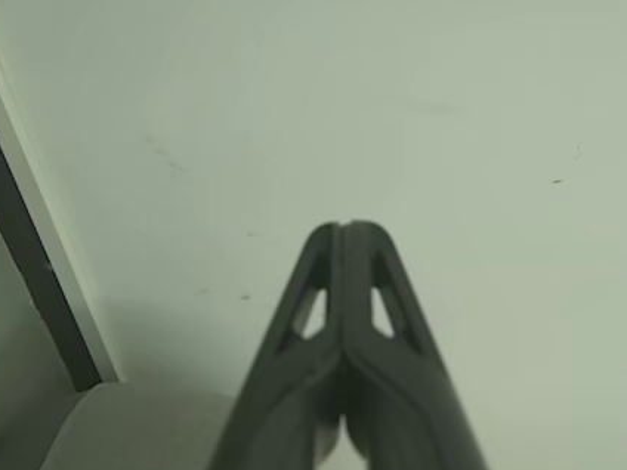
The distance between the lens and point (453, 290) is 30.7 inches.
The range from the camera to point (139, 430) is 28.9 inches.
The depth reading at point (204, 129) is 27.0 inches.
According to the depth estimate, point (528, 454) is 36.3 inches from the camera.
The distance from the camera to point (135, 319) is 33.2 inches.
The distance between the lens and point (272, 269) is 30.7 inches.
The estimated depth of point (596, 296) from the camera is 30.1 inches.
